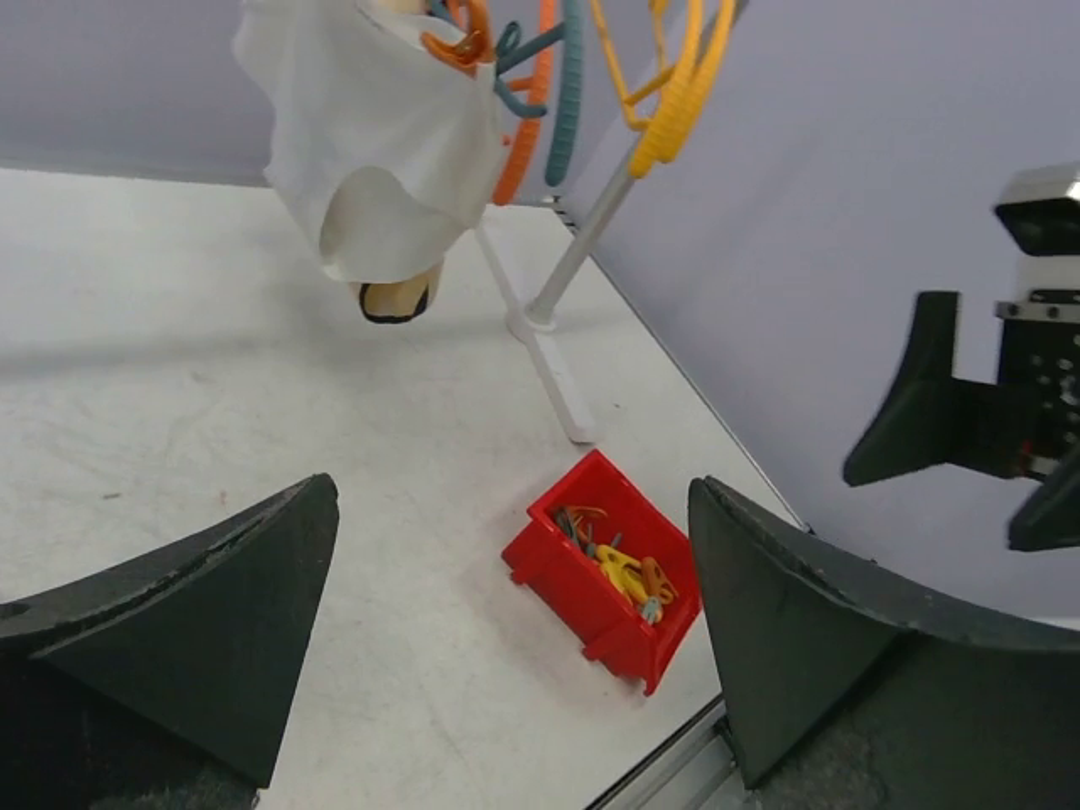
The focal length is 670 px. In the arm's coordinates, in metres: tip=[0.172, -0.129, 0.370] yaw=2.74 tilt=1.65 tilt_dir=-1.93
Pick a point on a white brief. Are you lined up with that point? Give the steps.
White brief: at (388, 152)
Where the gripper would land if lowered vertically: below the picture
Gap right in the picture ≈ -0.050 m
Gap up in the picture ≈ 0.302 m
Picture right, in the arm's axes = (cos(yaw), sin(yaw)) = (cos(2.74), sin(2.74)) = (-0.920, 0.391)
Picture up, in the arm's axes = (-sin(yaw), cos(yaw)) = (-0.391, -0.920)
Move = gap right × picture right + gap up × picture up = -0.050 × (-0.920, 0.391) + 0.302 × (-0.391, -0.920) = (-0.072, -0.297) m
New position = tip + move = (0.172, -0.129) + (-0.072, -0.297) = (0.100, -0.426) m
Length of the move = √((-0.072)² + (-0.297)²) = 0.306 m
Lined up (within 0.02 m)? 0.306 ≥ 0.02, so no
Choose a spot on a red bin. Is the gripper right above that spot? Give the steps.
Red bin: at (545, 561)
Where the gripper would land if lowered vertically: below the picture
Gap right in the picture ≈ 0.185 m
Gap up in the picture ≈ 0.207 m
Picture right, in the arm's axes = (cos(yaw), sin(yaw)) = (cos(2.74), sin(2.74)) = (-0.920, 0.391)
Picture up, in the arm's axes = (-sin(yaw), cos(yaw)) = (-0.391, -0.920)
Move = gap right × picture right + gap up × picture up = 0.185 × (-0.920, 0.391) + 0.207 × (-0.391, -0.920) = (-0.251, -0.118) m
New position = tip + move = (0.172, -0.129) + (-0.251, -0.118) = (-0.079, -0.247) m
Length of the move = √((-0.251)² + (-0.118)²) = 0.277 m
Lined up (within 0.02 m)? 0.277 ≥ 0.02, so no
